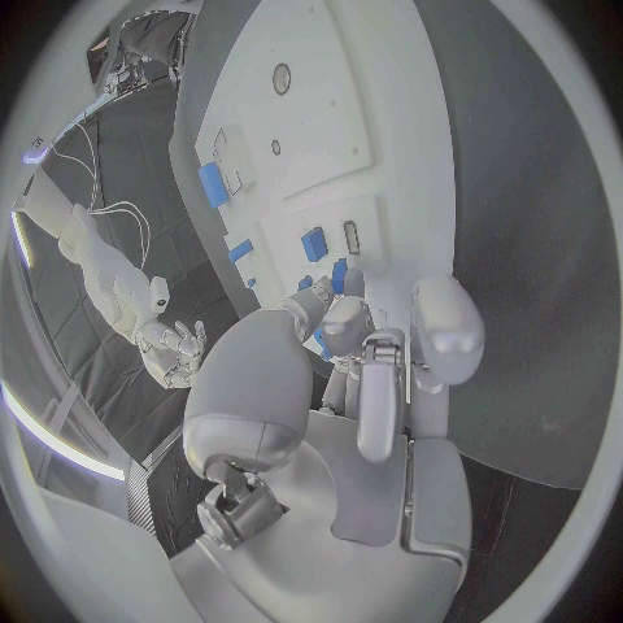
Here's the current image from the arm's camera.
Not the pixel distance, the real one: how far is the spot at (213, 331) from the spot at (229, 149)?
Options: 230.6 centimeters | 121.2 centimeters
121.2 centimeters

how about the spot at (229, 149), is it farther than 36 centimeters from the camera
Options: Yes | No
No

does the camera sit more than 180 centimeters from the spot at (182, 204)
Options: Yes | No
No

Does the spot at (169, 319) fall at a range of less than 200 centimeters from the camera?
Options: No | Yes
Yes

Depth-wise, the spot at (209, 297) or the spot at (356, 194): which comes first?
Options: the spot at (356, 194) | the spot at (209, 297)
the spot at (356, 194)

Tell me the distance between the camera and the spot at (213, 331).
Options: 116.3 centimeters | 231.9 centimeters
116.3 centimeters

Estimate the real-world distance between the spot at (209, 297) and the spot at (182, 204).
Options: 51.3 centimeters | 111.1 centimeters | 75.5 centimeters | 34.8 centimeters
51.3 centimeters

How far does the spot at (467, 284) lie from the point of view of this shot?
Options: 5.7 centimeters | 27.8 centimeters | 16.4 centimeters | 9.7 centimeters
9.7 centimeters

